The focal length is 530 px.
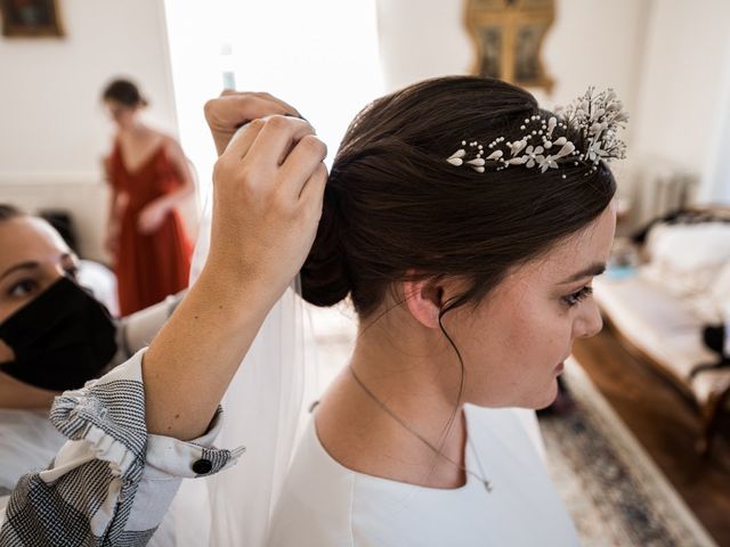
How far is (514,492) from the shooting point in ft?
3.11

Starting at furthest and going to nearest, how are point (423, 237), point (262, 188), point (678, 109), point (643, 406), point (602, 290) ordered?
point (678, 109) > point (602, 290) > point (643, 406) > point (423, 237) > point (262, 188)

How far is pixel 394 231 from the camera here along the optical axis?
711mm

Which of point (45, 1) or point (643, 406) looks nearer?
point (643, 406)

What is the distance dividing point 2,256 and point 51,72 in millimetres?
4079

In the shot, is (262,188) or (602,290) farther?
(602,290)

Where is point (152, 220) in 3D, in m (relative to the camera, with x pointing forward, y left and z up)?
(2.94, 1.18, 0.29)

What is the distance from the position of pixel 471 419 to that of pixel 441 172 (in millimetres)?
571

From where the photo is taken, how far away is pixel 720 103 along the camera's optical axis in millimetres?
3617

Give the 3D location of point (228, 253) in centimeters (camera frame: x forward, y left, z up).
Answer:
(53, 14, 2)

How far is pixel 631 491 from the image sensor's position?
2260 mm

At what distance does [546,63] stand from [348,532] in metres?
4.26

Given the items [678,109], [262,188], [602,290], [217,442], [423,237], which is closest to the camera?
[262,188]

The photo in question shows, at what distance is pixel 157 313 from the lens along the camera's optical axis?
1.24 meters

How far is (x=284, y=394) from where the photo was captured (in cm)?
90

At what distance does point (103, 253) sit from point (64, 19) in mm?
1851

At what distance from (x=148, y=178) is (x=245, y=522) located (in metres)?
2.60

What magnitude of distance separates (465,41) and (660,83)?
1.64 m

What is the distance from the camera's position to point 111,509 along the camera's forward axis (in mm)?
524

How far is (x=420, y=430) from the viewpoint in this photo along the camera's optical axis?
2.77 feet

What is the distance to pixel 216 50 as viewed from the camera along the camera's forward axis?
2523 millimetres

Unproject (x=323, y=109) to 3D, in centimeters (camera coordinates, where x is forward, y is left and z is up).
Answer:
(169, 13, 52)

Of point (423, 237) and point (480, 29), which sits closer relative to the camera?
point (423, 237)
